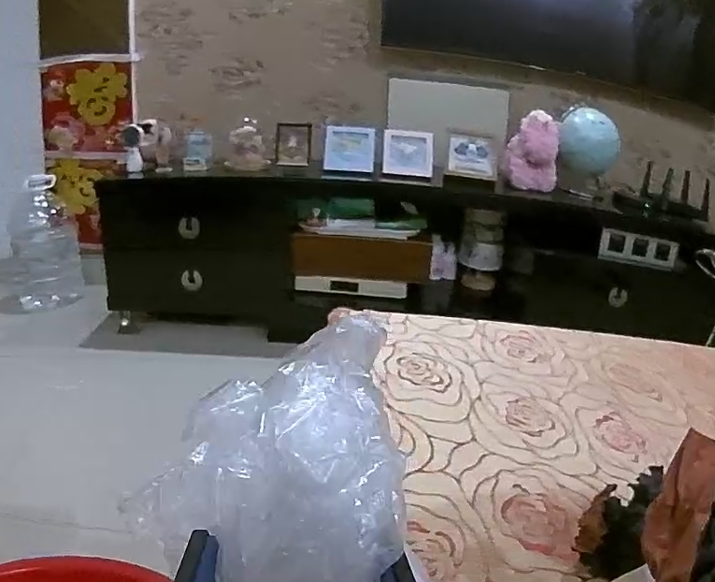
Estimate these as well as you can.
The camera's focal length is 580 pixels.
How much depth separates the point at <693, 550> from the point at <704, 255>? [m] A rough figure will do. Number only.
1.3
How much depth separates the point at <223, 518> from the point at <156, 314>? [m] A rough figure will do. Number only.
1.5
Calculate the distance from the point at <115, 242> to the point at <156, 314>. [m] A rough figure will do. Number only.
0.3
